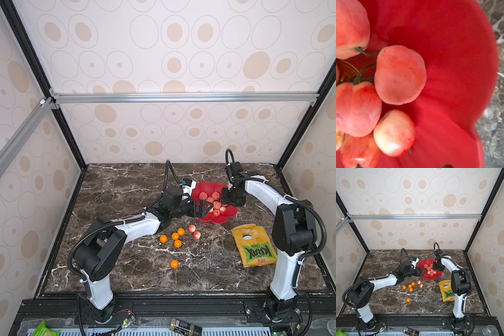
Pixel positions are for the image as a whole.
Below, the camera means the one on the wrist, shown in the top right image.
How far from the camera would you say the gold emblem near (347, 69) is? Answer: The distance between the lens and the gold emblem near (347, 69) is 14.9 cm.
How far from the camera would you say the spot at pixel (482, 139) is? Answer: The distance between the lens and the spot at pixel (482, 139) is 17.1 cm.
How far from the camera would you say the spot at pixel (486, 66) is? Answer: The distance between the lens and the spot at pixel (486, 66) is 10.3 cm.
